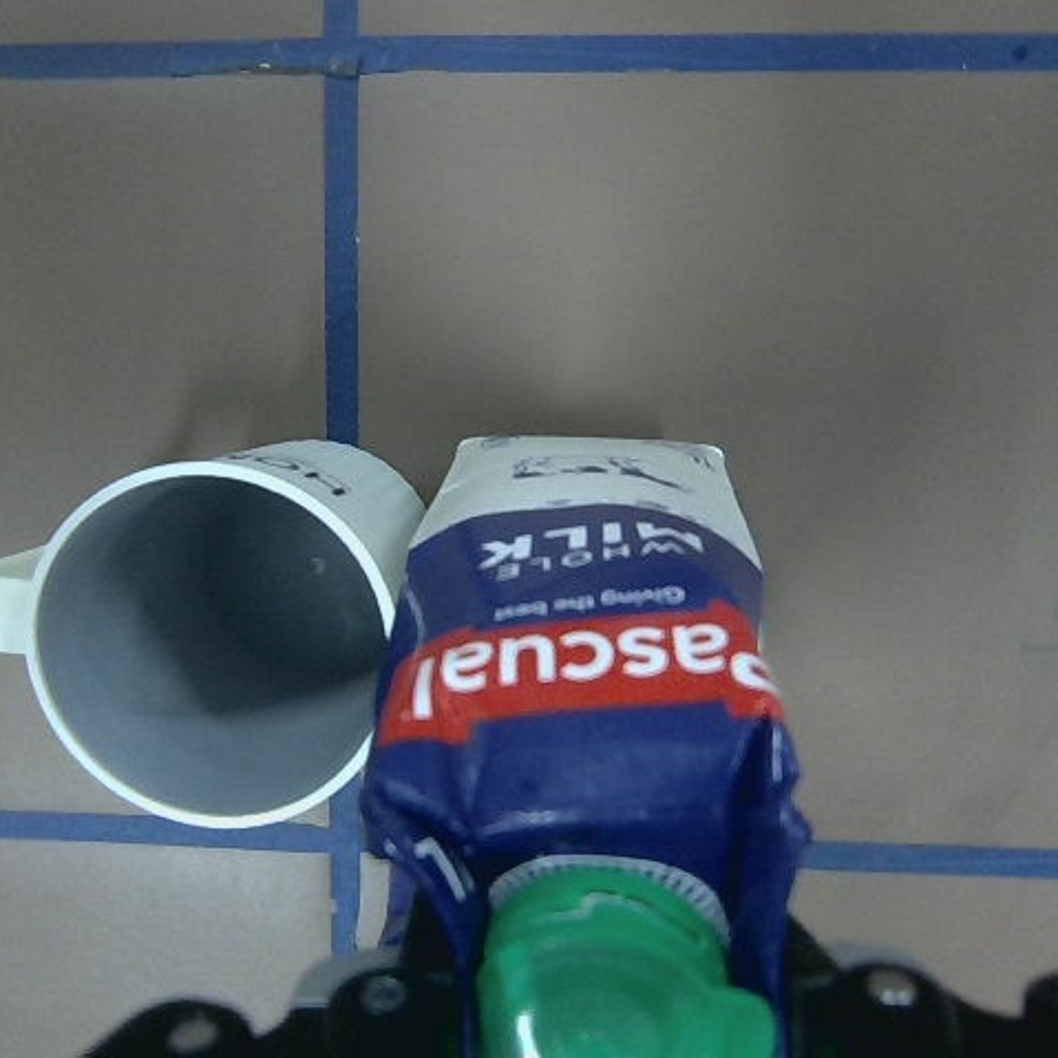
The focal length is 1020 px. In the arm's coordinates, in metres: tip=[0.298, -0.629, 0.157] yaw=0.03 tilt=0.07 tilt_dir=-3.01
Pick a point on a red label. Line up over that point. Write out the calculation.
Red label: pixel (694, 654)
Spot straight below the gripper: (584, 666)
Offset right in the picture ~ 0.016 m
Offset up in the picture ~ 0.041 m
Picture right, in the arm's axes = (cos(yaw), sin(yaw)) = (cos(0.03), sin(0.03)) = (1.000, 0.030)
Picture up, in the arm's axes = (-sin(yaw), cos(yaw)) = (-0.030, 1.000)
Move = offset right * picture right + offset up * picture up = 0.016 * (1.000, 0.030) + 0.041 * (-0.030, 1.000) = (0.015, 0.041) m
Goal = tip + move = (0.298, -0.629) + (0.015, 0.041) = (0.313, -0.588) m
Length of the move = sqrt(0.015**2 + 0.041**2) = 0.044 m
Lined up already (within 0.02 m)? 0.044 >= 0.02, so no
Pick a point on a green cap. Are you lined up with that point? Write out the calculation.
Green cap: pixel (601, 968)
Spot straight below the gripper: (584, 666)
Offset right in the picture ~ 0.002 m
Offset up in the picture ~ 0.013 m (measured in the arm's xy plane; from this camera angle, the point appears below the landing spot)
Picture right, in the arm's axes = (cos(yaw), sin(yaw)) = (cos(0.03), sin(0.03)) = (1.000, 0.030)
Picture up, in the arm's axes = (-sin(yaw), cos(yaw)) = (-0.030, 1.000)
Move = offset right * picture right + offset up * picture up = 0.002 * (1.000, 0.030) + 0.013 * (-0.030, 1.000) = (0.002, 0.013) m
Goal = tip + move = (0.298, -0.629) + (0.002, 0.013) = (0.300, -0.616) m
Length of the move = sqrt(0.002**2 + 0.013**2) = 0.013 m
Lined up (within 0.02 m)? 0.013 < 0.02, so yes
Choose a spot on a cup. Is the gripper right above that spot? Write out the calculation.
Cup: pixel (199, 621)
Spot straight below the gripper: (584, 666)
Offset right in the picture ~ -0.111 m
Offset up in the picture ~ 0.018 m
Picture right, in the arm's axes = (cos(yaw), sin(yaw)) = (cos(0.03), sin(0.03)) = (1.000, 0.030)
Picture up, in the arm's axes = (-sin(yaw), cos(yaw)) = (-0.030, 1.000)
Move = offset right * picture right + offset up * picture up = -0.111 * (1.000, 0.030) + 0.018 * (-0.030, 1.000) = (-0.112, 0.015) m
Goal = tip + move = (0.298, -0.629) + (-0.112, 0.015) = (0.186, -0.614) m
Length of the move = sqrt((-0.112)**2 + 0.015**2) = 0.113 m
Lined up (within 0.02 m)? 0.113 >= 0.02, so no
